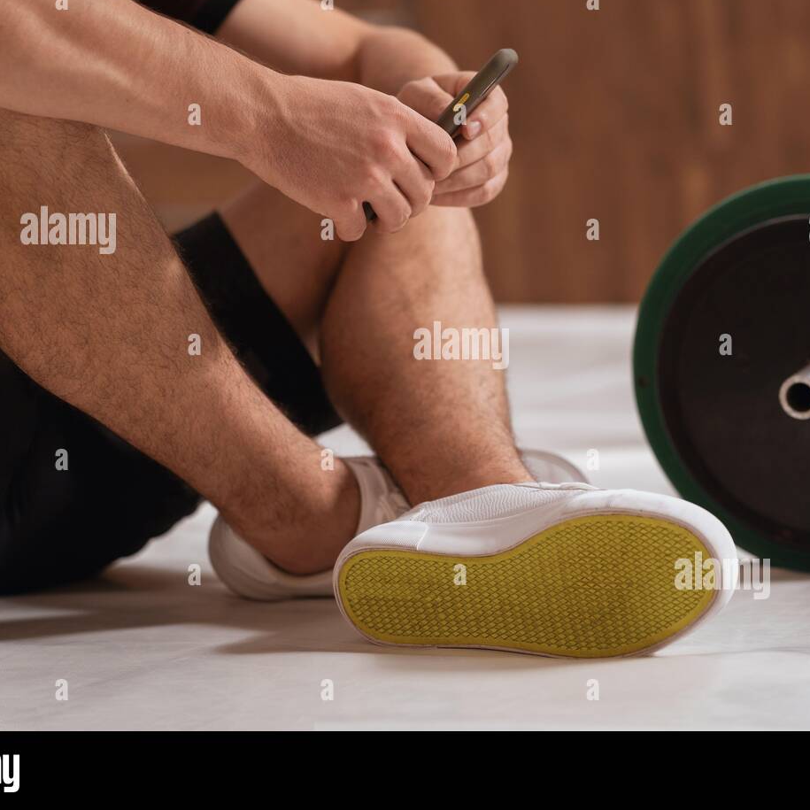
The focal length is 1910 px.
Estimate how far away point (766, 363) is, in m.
1.48
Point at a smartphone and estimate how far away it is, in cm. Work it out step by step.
Position in the image: (469, 97)
Endpoints: (366, 217), (511, 49)
Size in the image = √((511 − 366)² + (217 − 49)²) = 222 px
Actual size ≈ 16.0 cm
Distance from the camera = focal length × actual size / size in the image = 1910 × 16.0 / 222 = 137.7 cm
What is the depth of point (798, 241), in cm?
146.6
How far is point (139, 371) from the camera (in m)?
1.29
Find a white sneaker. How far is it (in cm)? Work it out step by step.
Position in the image: (538, 573)
Endpoints: (335, 580), (736, 563)
Size in the image = √((736 − 335)² + (580 − 563)²) = 401 px
Actual size ≈ 26.2 cm
Distance from the camera = focal length × actual size / size in the image = 1910 × 26.2 / 401 = 124.8 cm
